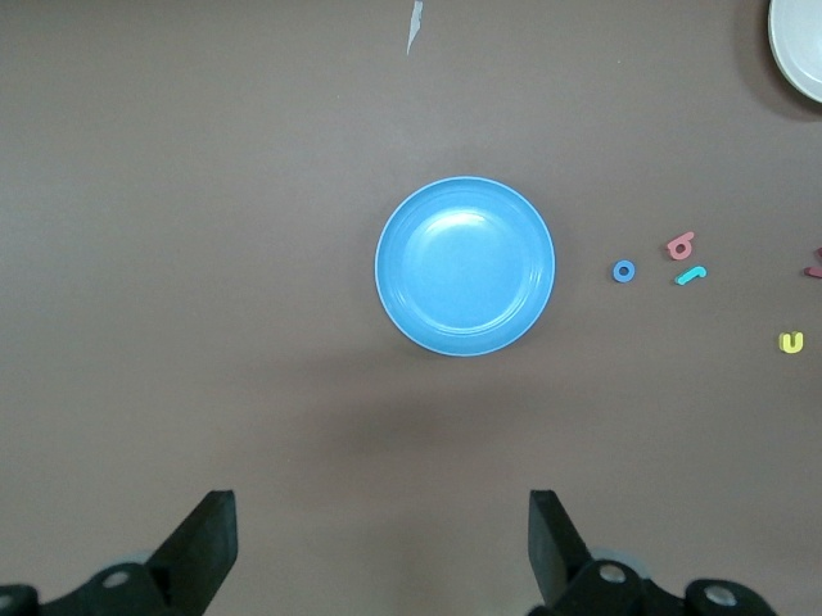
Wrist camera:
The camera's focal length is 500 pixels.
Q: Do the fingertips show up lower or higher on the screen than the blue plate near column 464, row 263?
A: Lower
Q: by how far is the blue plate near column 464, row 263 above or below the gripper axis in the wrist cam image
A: Up by 83 millimeters
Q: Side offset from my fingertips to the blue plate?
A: Right by 65 millimeters
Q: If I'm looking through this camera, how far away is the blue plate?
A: 565 millimeters
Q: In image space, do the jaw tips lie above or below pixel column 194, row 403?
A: Below
